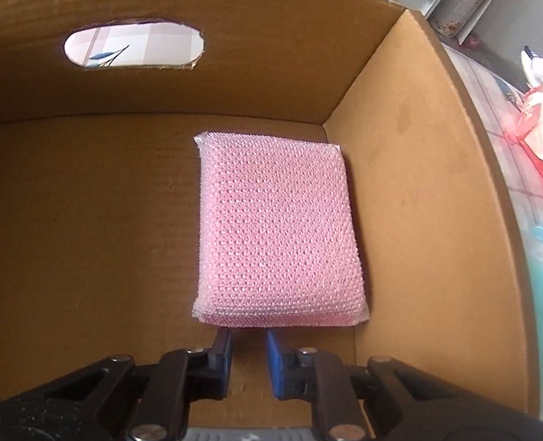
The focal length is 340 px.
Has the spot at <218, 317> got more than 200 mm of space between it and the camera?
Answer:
no
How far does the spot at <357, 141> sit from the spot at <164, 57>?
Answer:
distance from the spot at <164, 57> to the spot at <357, 141> is roughly 154 mm
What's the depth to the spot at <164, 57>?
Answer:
The spot at <164, 57> sits 225 mm from the camera.
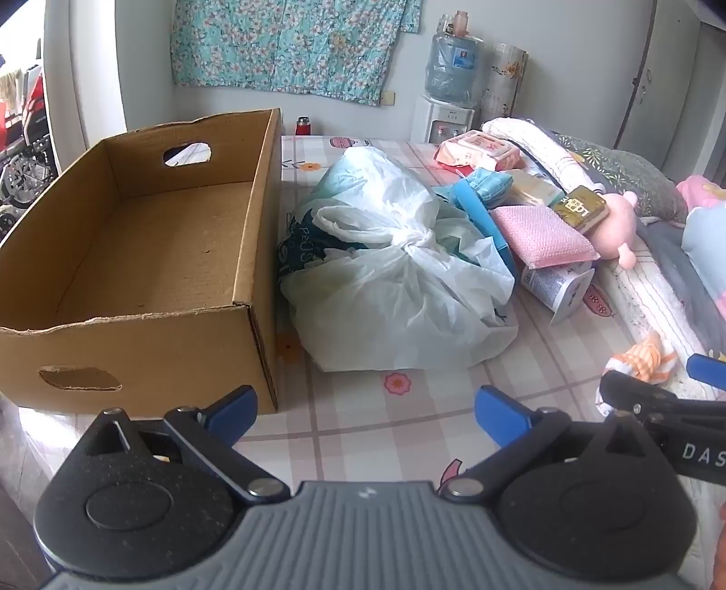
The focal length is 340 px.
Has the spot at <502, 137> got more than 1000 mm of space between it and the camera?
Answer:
no
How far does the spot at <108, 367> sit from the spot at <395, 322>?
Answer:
distance from the spot at <395, 322> to the spot at <108, 367> is roughly 201 mm
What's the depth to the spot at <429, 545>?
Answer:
The spot at <429, 545> sits 45 mm from the camera.
